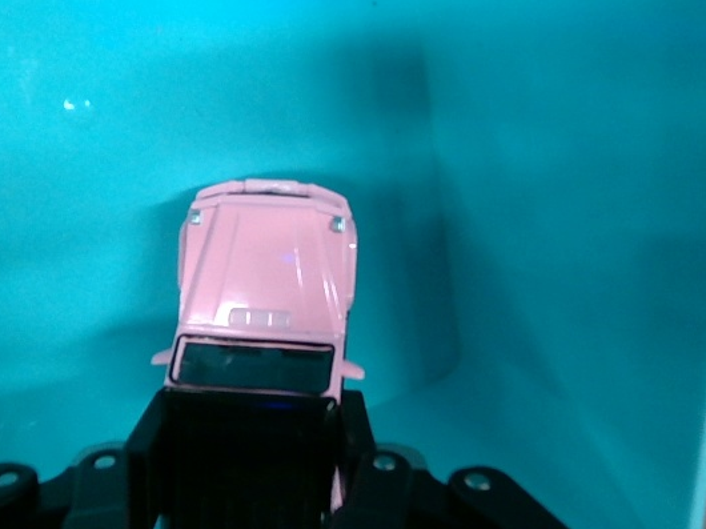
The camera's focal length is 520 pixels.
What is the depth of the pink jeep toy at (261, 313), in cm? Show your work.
Actual size ~ 5.9 cm
Edge pixels: (256, 392), (272, 180)
Size in the image = sqrt((272 - 256)**2 + (392 - 180)**2) = 213 px
Depth = focal length * actual size / size in the image = 520 * 5.9 / 213 = 14.4 cm
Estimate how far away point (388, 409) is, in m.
0.214
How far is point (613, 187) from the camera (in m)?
0.129
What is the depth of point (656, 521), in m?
0.149
